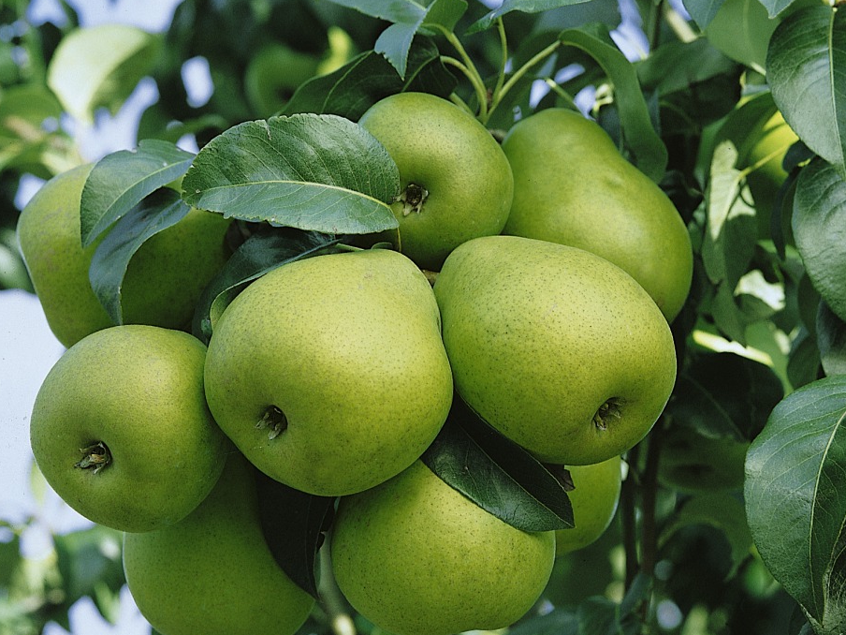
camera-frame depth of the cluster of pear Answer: 48.5 cm
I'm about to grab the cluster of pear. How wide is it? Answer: 20.3 cm
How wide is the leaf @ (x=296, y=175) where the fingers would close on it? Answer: 3.4 cm
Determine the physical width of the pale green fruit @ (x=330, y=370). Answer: 7.1 cm
